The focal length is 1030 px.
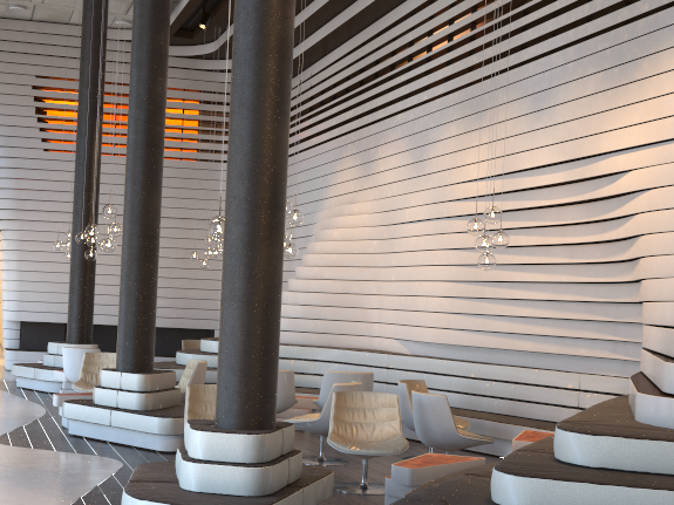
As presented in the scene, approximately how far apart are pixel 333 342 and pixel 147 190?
4.09 metres

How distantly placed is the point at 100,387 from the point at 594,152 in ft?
17.6

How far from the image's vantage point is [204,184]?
61.5 ft

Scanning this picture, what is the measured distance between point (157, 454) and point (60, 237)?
968 centimetres

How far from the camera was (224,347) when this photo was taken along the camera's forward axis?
20.5 ft

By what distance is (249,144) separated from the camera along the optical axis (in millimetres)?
6265

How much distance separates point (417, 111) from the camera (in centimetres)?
1261

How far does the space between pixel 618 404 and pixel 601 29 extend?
3726mm

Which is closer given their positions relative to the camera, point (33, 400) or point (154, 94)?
point (154, 94)

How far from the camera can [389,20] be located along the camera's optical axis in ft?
45.5

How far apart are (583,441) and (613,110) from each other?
434 centimetres

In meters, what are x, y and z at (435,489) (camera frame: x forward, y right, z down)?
(5.35, 0.52, 1.24)

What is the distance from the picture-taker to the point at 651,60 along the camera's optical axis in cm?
827

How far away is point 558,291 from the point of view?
10.2 m

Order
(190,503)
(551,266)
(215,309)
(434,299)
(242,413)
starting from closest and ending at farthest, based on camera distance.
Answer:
(190,503)
(242,413)
(551,266)
(434,299)
(215,309)

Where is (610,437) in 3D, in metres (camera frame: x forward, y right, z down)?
(5.04, 1.35, 0.91)

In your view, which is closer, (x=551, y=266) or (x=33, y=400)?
(x=551, y=266)

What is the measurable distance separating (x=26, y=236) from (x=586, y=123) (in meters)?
12.2

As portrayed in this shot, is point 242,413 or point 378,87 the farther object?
point 378,87

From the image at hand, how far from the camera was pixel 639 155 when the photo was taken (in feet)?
27.5

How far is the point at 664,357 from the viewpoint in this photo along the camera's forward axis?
6.41 meters

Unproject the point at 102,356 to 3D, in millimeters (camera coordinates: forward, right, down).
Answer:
(12581, -2845, 1270)

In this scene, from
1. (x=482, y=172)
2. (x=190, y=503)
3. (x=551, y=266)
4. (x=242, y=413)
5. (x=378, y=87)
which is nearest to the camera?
(x=190, y=503)
